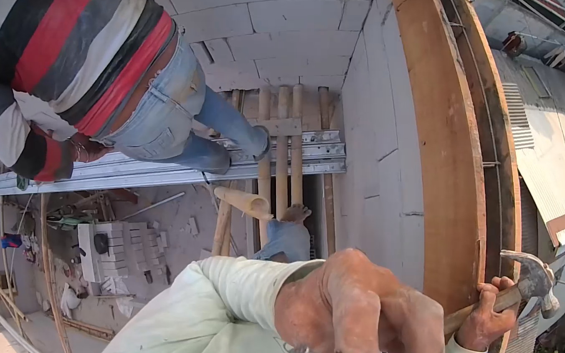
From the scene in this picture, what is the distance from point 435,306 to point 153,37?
650 mm

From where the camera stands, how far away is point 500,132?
323mm

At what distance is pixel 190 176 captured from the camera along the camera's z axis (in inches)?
59.71

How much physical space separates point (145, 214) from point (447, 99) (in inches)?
141.43

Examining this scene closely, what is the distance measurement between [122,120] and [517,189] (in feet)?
2.668

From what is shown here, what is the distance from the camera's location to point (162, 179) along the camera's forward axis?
1572mm

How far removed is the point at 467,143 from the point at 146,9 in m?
0.680

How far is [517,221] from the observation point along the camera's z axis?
0.286 m

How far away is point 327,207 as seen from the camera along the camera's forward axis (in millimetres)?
1476

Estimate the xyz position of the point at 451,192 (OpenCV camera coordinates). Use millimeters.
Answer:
(287, 28, 369)

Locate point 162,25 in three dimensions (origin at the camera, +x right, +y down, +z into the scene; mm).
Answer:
(-296, -351, 481)

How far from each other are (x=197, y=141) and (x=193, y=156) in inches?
2.86

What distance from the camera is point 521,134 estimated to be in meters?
3.435

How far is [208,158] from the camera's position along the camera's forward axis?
47.40 inches

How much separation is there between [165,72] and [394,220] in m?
0.738

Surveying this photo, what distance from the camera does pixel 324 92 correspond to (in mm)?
1550

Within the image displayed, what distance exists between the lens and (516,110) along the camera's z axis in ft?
10.789

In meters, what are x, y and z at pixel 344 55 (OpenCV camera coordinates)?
(0.300, -0.612, 1.159)
